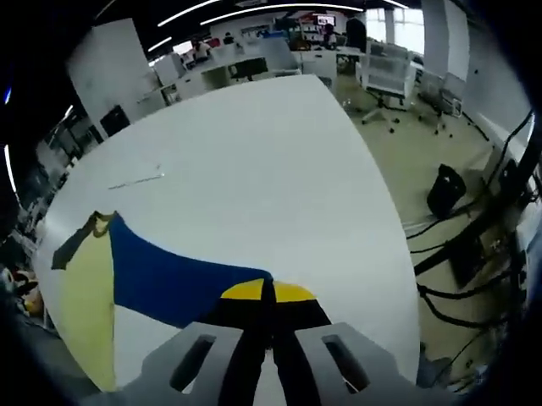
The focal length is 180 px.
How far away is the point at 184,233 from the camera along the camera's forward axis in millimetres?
262

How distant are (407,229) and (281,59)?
1.906 meters

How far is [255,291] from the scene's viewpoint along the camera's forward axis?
0.300 feet

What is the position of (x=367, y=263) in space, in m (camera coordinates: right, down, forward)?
(0.120, 0.074, 0.186)

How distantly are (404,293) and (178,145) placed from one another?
579 millimetres

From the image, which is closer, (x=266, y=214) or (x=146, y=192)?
(x=266, y=214)

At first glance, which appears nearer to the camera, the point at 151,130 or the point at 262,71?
the point at 151,130

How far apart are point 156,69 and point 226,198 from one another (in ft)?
8.276

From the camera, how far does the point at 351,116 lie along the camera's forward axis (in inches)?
68.27

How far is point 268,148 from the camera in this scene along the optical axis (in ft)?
1.143

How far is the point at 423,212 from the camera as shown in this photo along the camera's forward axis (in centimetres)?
93.8

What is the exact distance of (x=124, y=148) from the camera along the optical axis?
594 mm

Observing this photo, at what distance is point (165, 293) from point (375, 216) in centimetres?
31.3

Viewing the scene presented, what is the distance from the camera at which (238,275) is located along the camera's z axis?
8.13 inches

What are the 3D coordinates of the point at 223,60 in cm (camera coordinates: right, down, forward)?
(-52.4, -168.0, 157.4)

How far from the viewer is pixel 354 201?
24.1 centimetres

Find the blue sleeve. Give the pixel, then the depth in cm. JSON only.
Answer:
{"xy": [170, 275], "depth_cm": 21.5}

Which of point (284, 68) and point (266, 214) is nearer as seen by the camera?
point (266, 214)
